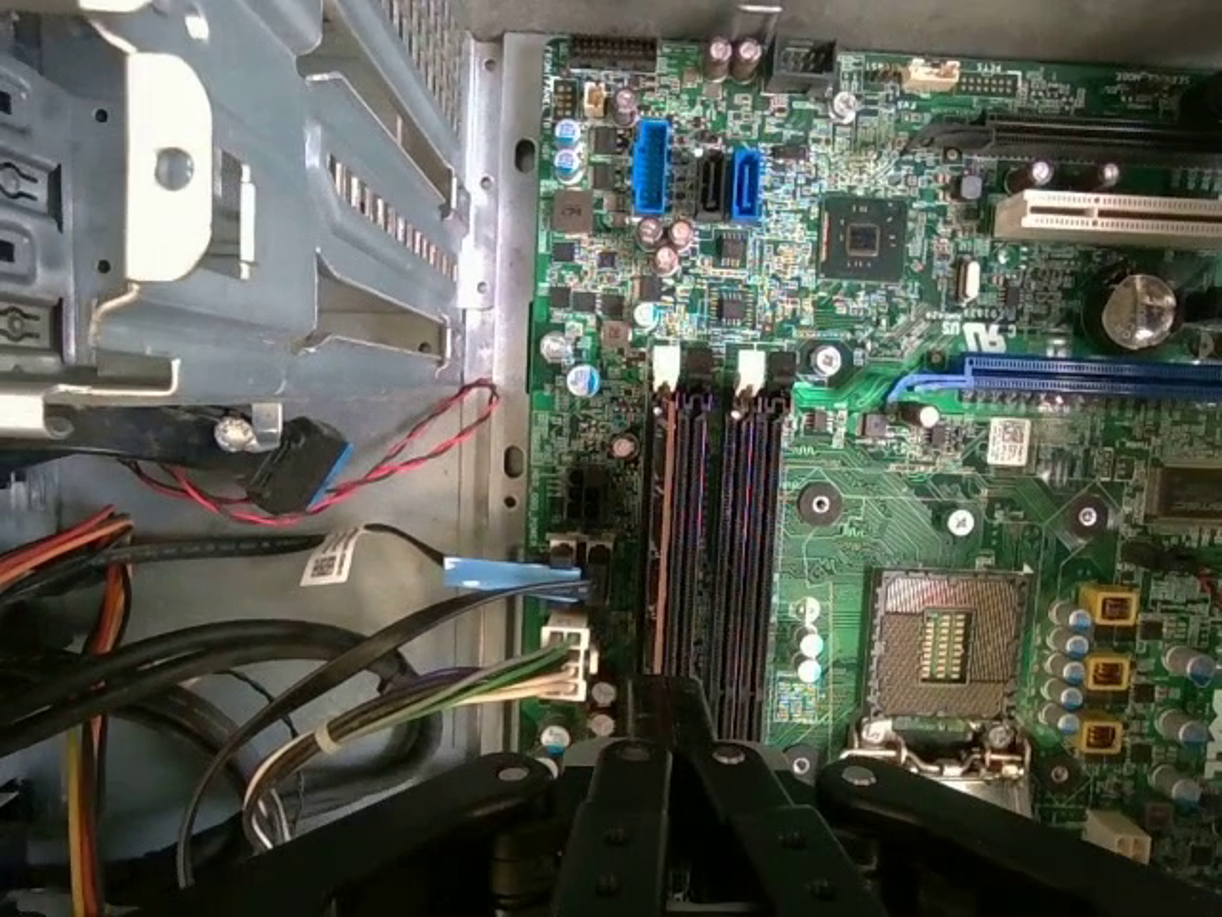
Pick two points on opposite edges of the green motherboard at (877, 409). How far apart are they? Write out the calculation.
Real size ~ 18.2 cm
Endpoints: (873, 728), (882, 54)
Size in the image = sqrt((882 - 873)**2 + (728 - 54)**2) = 674 px
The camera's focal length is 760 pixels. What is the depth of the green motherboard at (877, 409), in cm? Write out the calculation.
Distance from the camera = focal length * real size / size in the image = 760 * 18.2 / 674 = 20.5 cm
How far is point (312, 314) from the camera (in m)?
0.095
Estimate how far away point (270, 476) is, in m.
0.163
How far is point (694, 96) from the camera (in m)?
0.195
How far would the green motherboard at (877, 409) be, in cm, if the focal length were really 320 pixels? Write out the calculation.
Distance from the camera = focal length * real size / size in the image = 320 * 18.2 / 674 = 8.6 cm
